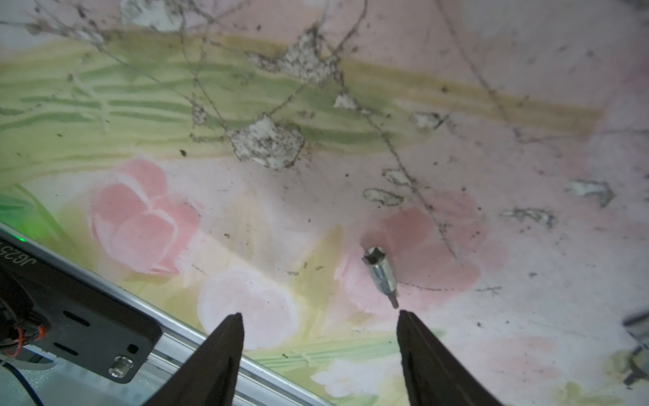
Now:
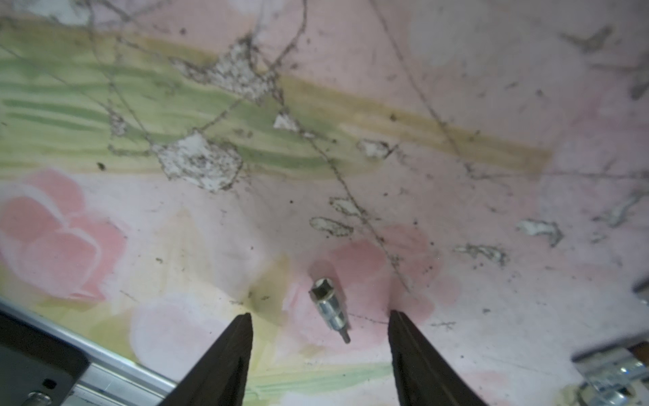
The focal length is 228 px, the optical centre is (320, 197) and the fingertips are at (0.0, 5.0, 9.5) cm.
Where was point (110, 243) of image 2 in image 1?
[186, 222]
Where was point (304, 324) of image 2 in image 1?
[354, 292]
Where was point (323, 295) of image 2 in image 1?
[375, 261]
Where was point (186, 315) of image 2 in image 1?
[248, 286]
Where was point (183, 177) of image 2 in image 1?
[251, 158]
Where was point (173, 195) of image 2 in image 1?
[242, 175]
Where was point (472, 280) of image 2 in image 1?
[519, 244]
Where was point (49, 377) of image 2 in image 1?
[133, 342]
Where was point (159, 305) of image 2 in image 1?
[225, 277]
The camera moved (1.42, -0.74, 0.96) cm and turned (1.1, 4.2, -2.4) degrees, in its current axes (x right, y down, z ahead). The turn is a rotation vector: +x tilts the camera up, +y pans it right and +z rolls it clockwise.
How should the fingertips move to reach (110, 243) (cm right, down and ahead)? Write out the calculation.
Match in image 1: (186, 222)
Lens distortion: small
Corrected for the turn = (186, 222) rotated by (-1.1, -4.2, 2.4) degrees = (161, 221)
Disparity in x = 161 - 110 = 51 px
Pixels from centre = 161 - 320 = -159 px
Depth = (focal length * move right - pixels from centre * move ahead) / disparity = (228 * 1.42 - (-159) * 0.96) / 51 = (323.76 - (-152.64)) / 51 = 476.4 / 51 = 9.3 cm
Right of the camera = (x - centre x) * depth / focal length = (110 - 320) * 9.3 / 228 = -8.6 cm
Down from the camera = (y - centre y) * depth / focal length = (243 - 197) * 9.3 / 228 = 1.9 cm
From the fingertips = (right, down, depth) - fingertips = (-8.6, 1.9, 9.3) - (0.0, 5.0, 9.5) = (-8.6, -3.1, -0.2) cm
Between the fingers? no
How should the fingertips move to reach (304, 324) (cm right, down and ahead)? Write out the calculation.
Match in image 1: (354, 292)
Lens distortion: small
Corrected for the turn = (354, 292) rotated by (-1.1, -4.2, 2.4) degrees = (333, 297)
Disparity in x = 333 - 304 = 29 px
Pixels from centre = 333 - 320 = 13 px
Depth = (focal length * move right - pixels from centre * move ahead) / disparity = (228 * 1.42 - 13 * 0.96) / 29 = (323.76 - 12.48) / 29 = 311.28 / 29 = 10.7 cm
Right of the camera ≈ -0.8 cm
Down from the camera ≈ 5.5 cm
From the fingertips = (right, down, depth) - fingertips = (-0.8, 5.5, 10.7) - (0.0, 5.0, 9.5) = (-0.8, 0.5, 1.2) cm
Between the fingers? maybe
